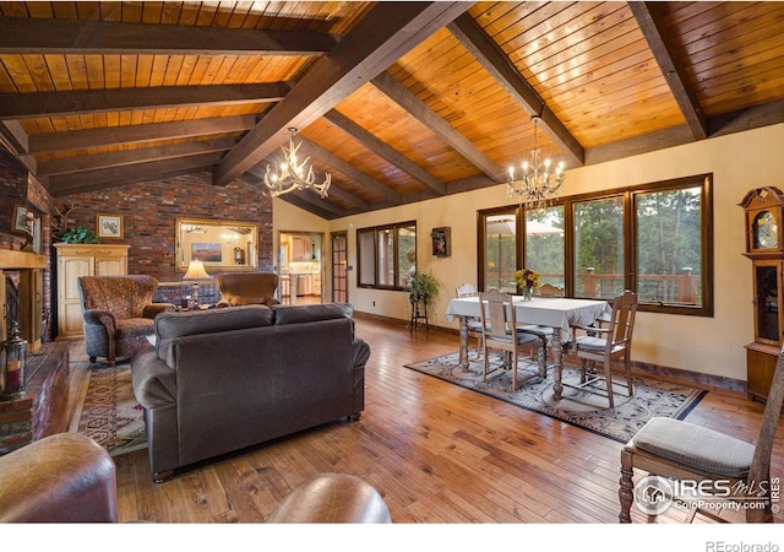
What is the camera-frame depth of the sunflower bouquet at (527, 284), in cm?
389.1
